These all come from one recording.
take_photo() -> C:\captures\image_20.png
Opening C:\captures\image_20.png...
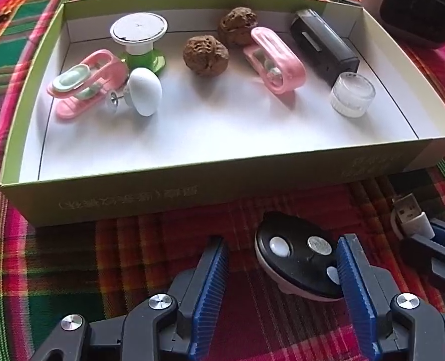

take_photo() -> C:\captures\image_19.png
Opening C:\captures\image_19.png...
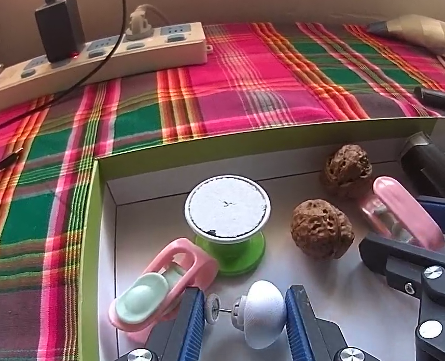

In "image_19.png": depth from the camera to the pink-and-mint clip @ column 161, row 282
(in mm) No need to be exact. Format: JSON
{"estimate_mm": 113}

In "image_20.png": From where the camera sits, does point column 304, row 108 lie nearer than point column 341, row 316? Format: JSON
{"estimate": false}

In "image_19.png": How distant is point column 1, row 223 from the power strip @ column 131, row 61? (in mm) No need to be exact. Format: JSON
{"estimate_mm": 195}

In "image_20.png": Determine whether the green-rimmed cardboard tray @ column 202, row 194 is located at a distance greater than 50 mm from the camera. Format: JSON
{"estimate": true}

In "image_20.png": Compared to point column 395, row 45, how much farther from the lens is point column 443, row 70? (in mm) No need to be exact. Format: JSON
{"estimate_mm": 66}

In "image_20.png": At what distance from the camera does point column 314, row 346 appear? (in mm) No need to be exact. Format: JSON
{"estimate_mm": 111}

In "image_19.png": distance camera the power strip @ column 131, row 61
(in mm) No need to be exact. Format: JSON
{"estimate_mm": 292}

